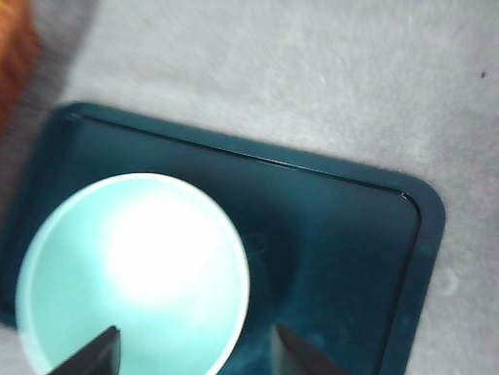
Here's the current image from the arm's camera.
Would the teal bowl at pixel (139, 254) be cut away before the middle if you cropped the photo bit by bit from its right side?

no

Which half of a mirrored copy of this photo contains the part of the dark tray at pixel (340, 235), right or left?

left

